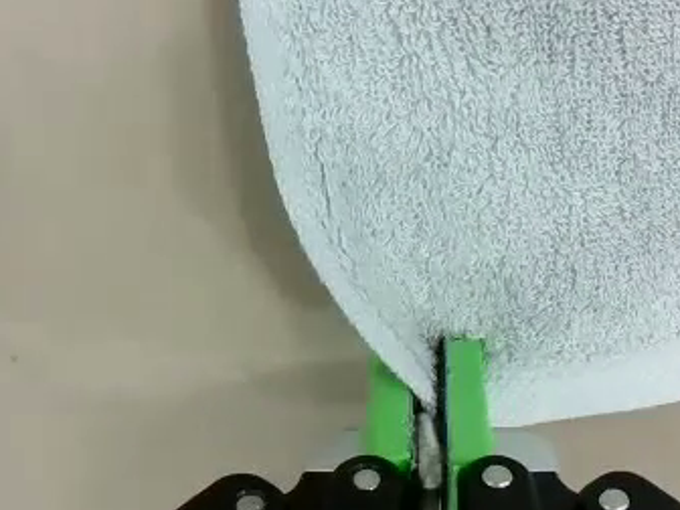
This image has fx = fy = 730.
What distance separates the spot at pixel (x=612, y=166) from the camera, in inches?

Maybe 5.2 in.

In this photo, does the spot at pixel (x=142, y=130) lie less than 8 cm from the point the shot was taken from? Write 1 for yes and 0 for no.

0

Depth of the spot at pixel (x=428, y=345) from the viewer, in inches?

Looks like 5.6 in.

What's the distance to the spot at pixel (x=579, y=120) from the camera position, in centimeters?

Its depth is about 12.8 cm.

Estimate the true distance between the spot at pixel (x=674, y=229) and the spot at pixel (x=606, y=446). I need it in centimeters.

Straight line: 5.8 cm.

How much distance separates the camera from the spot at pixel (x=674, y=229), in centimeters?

The camera is 13.7 cm from the spot at pixel (x=674, y=229).

